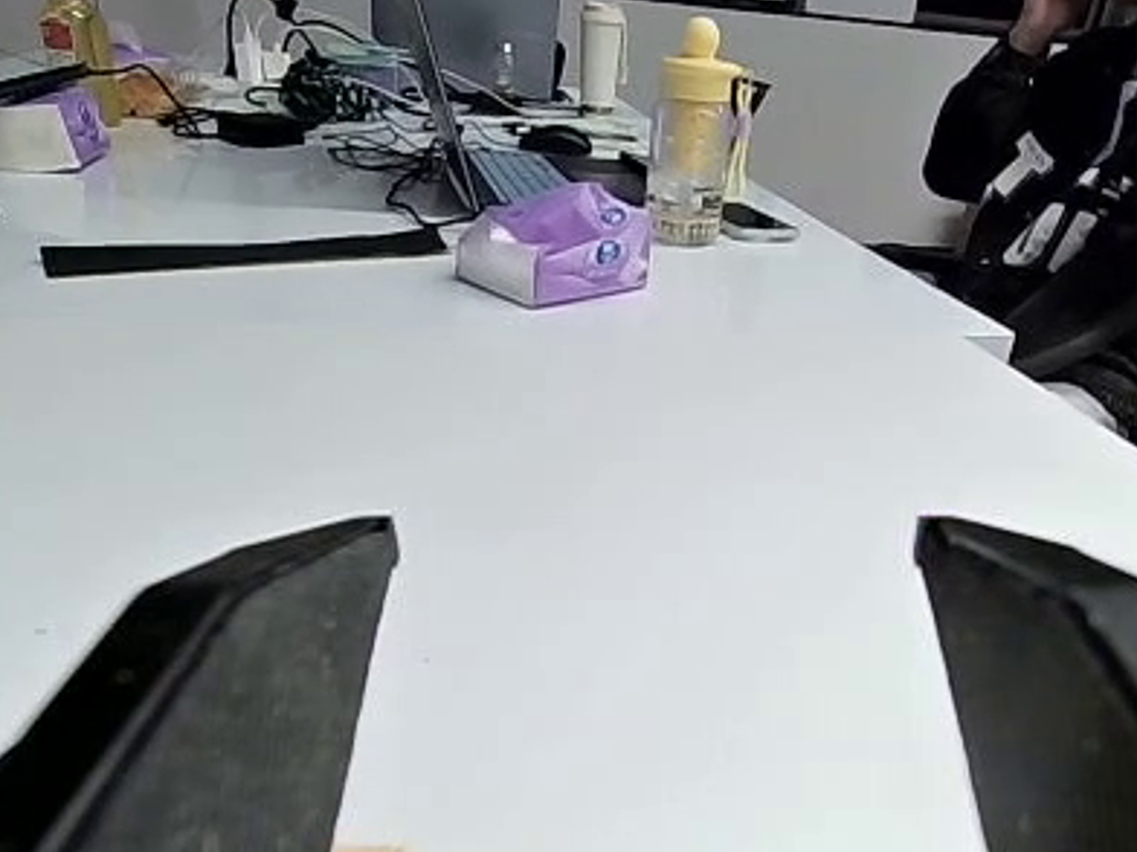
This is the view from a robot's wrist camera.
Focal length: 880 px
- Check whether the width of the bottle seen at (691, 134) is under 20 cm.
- yes
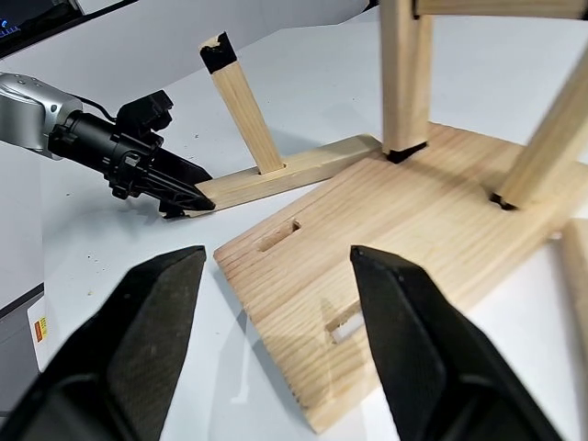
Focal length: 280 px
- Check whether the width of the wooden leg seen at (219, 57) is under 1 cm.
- no
